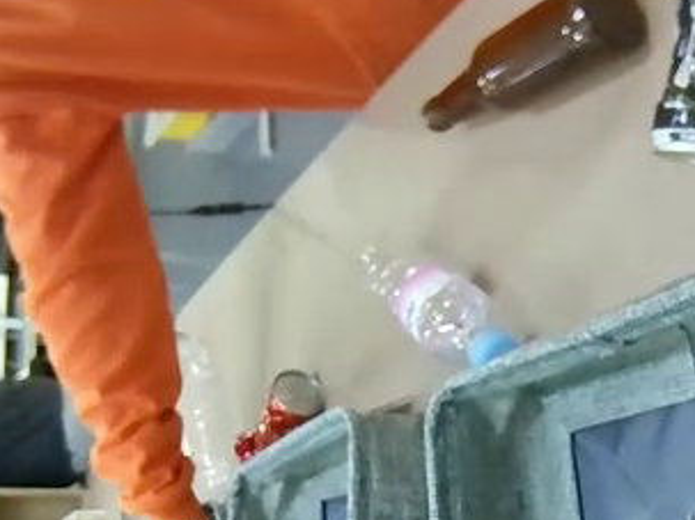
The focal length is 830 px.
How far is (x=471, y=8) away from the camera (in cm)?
64.5

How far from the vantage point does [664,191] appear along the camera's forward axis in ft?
1.452

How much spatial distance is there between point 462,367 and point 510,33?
240 mm

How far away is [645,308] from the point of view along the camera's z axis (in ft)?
1.125

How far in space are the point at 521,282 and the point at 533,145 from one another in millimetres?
94

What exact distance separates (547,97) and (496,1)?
112mm

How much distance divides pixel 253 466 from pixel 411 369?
0.610 feet

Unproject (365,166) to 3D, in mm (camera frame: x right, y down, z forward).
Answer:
(16, -88, 778)

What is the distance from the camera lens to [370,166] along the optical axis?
76.6 centimetres

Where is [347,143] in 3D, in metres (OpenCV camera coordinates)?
(-0.001, -0.115, 0.816)

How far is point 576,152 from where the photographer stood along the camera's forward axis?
0.515m

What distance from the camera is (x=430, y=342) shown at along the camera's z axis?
0.565 metres

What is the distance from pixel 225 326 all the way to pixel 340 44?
493mm

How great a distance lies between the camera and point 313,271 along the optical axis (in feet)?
2.791

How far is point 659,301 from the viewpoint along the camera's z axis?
0.336 metres

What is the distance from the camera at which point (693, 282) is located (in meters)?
0.322

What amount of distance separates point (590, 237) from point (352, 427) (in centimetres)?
19.8

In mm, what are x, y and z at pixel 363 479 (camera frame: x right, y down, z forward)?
(9, 141, 524)
